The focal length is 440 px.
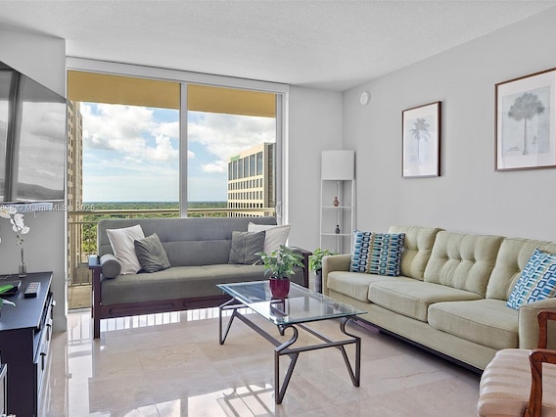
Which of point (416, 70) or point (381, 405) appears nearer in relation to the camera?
point (381, 405)

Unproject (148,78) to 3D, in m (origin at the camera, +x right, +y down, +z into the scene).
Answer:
(-1.43, -1.43, 4.84)

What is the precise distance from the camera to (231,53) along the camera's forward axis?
428 cm

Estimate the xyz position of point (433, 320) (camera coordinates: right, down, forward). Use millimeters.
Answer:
(1075, 776, 3009)

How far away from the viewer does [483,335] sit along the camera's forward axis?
8.63ft

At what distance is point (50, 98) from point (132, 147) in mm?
1348

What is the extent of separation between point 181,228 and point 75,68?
76.7 inches

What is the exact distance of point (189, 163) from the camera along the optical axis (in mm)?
5125

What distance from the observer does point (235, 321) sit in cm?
411

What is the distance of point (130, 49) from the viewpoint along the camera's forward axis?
4200 mm

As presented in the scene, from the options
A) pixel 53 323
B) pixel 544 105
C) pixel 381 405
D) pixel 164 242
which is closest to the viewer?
pixel 381 405

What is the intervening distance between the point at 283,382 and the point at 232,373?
45 cm

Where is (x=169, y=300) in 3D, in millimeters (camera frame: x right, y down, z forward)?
(-961, 814, 3890)

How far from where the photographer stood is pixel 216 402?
99.0 inches

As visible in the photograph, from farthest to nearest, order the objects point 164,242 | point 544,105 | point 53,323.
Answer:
point 164,242, point 53,323, point 544,105

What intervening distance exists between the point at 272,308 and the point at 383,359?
0.95 metres

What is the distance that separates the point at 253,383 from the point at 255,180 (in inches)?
124

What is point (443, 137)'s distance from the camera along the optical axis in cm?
422

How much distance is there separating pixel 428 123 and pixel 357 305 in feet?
6.44

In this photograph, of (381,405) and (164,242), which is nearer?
(381,405)

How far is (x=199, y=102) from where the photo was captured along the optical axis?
5.18 m

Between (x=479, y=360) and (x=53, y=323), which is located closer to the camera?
(x=479, y=360)

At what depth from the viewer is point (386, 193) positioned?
499 centimetres
